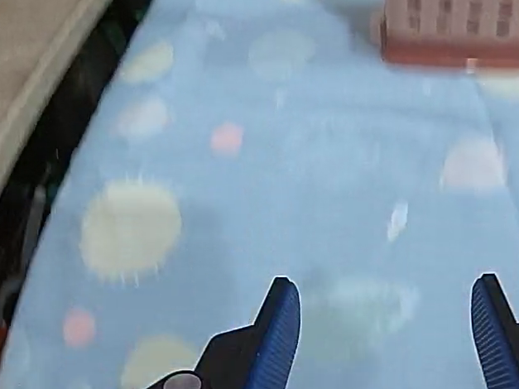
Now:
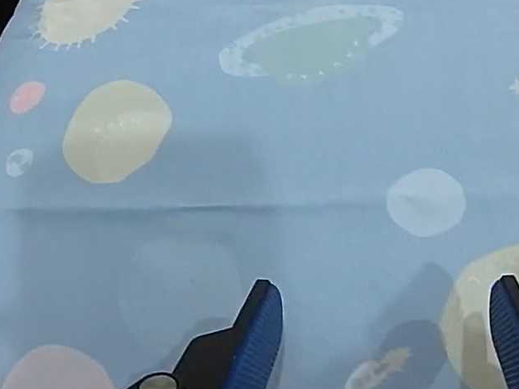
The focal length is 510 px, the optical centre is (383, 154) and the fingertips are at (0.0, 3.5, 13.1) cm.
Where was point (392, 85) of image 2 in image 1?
[407, 371]
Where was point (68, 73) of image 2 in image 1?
[115, 312]
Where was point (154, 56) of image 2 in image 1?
[194, 314]
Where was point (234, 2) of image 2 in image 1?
[265, 261]
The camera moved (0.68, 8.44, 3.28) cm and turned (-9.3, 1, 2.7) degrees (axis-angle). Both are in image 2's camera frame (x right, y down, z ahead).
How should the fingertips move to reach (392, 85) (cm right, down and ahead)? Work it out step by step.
Same point in image 1: (407, 371)
Lens distortion: too large to triangulate
Depth ≈ 18.6 cm
Right of the camera = (x - centre x) * depth / focal length = (392 - 383) * 18.6 / 510 = 0.3 cm
Down from the camera = (y - centre y) * depth / focal length = (85 - 154) * 18.6 / 510 = -2.5 cm
From the fingertips = (right, down, depth) - fingertips = (0.3, -2.5, 18.6) - (0.0, 3.5, 13.1) = (0.3, -6.0, 5.5) cm
Between the fingers? no
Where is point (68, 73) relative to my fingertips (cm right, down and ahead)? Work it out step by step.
Same point in image 1: (115, 312)
Lens distortion: too large to triangulate
Depth ≈ 19.4 cm
Right of the camera ≈ -14.1 cm
Down from the camera ≈ -3.6 cm
From the fingertips = (right, down, depth) - fingertips = (-14.1, -3.6, 19.4) - (0.0, 3.5, 13.1) = (-14.1, -7.1, 6.3) cm
Between the fingers? no
